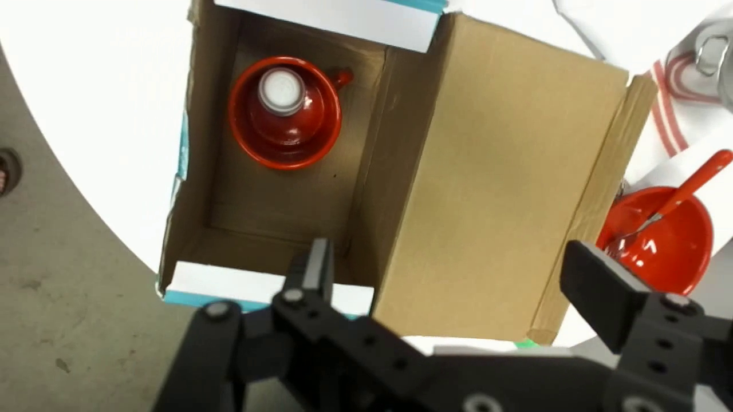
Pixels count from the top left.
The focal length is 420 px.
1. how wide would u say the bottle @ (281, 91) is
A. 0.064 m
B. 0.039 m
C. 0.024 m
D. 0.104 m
B. 0.039 m
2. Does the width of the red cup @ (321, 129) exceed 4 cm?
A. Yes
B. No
A. Yes
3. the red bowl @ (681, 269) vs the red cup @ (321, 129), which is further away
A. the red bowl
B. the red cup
A. the red bowl
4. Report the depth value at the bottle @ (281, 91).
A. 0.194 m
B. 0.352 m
B. 0.352 m
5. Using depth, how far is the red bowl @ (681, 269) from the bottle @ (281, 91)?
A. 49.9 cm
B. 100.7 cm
A. 49.9 cm
